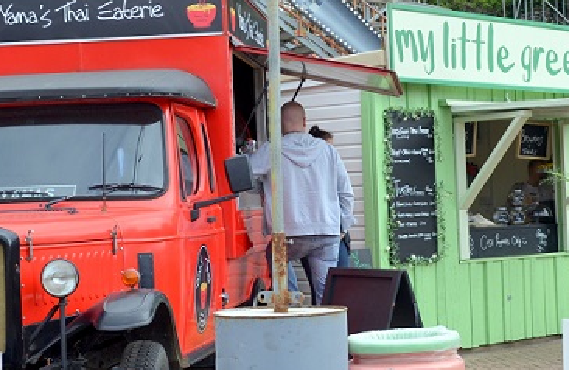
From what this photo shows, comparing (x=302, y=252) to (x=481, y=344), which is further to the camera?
(x=481, y=344)

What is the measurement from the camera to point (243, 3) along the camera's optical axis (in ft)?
32.9

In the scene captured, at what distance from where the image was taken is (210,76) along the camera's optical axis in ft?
30.6

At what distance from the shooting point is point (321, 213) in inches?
409

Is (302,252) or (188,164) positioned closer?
(188,164)

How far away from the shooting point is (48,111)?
8484 millimetres

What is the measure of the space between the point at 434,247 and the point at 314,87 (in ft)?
6.32

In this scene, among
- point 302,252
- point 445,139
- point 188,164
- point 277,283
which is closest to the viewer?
point 277,283

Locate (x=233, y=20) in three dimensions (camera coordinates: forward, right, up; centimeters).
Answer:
(954, -35, 115)

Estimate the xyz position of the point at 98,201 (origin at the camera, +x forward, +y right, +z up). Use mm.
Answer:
(8169, -1120, -98)

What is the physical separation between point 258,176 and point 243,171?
6.39 ft

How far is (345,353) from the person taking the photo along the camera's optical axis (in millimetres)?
6371

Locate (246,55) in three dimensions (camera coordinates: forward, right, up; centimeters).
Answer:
(1006, -28, 96)

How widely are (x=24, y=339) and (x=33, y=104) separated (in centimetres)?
181

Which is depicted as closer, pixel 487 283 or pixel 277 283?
pixel 277 283

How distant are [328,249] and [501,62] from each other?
415 centimetres

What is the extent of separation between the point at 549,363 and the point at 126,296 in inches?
255

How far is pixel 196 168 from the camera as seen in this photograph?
8.96 meters

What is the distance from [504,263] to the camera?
1393cm

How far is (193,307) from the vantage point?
857 centimetres

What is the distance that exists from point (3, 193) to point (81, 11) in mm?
1788

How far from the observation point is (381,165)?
1269 cm

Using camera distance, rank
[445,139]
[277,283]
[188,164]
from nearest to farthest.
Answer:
[277,283], [188,164], [445,139]
